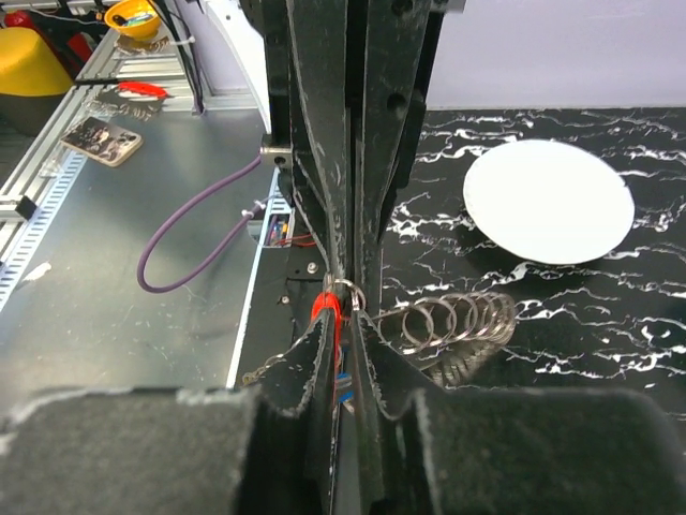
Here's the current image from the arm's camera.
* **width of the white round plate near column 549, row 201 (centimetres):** 21
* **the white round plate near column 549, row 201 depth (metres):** 0.57
